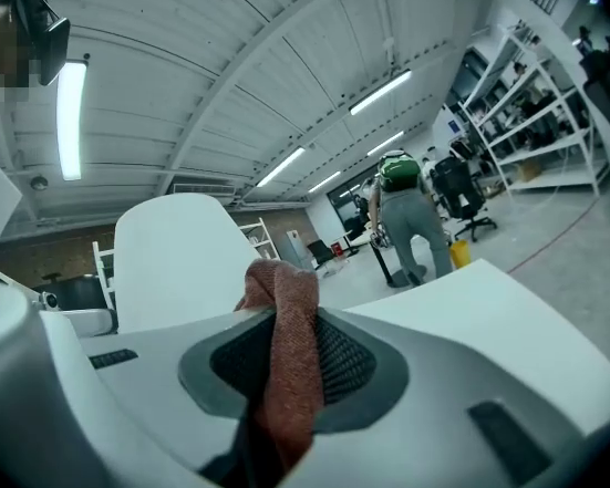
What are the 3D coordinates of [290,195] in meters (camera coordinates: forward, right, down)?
(5.009, -0.440, -1.509)

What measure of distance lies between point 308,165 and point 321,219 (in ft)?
6.194

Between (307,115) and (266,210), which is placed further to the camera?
(266,210)

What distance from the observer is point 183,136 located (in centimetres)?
152.4

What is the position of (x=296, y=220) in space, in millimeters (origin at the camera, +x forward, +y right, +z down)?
(5546, -294, -778)

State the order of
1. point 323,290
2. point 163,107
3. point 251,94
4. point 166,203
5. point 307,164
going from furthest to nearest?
point 307,164 → point 323,290 → point 251,94 → point 163,107 → point 166,203

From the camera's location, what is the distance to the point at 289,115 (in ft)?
7.217

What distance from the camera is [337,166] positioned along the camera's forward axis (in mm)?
4812

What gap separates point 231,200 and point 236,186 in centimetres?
36.7

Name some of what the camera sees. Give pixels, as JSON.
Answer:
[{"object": "lamp shade", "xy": [178, 261]}, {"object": "cloth", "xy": [289, 357]}]

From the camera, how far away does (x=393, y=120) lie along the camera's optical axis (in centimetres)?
349.0

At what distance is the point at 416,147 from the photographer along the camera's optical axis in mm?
4521

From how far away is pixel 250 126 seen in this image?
2082mm

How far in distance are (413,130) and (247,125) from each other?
18.149 ft

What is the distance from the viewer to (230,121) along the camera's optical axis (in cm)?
179.5

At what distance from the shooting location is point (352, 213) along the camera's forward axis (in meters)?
5.346

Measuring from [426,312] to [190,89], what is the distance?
240.4 centimetres

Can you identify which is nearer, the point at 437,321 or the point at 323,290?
the point at 437,321
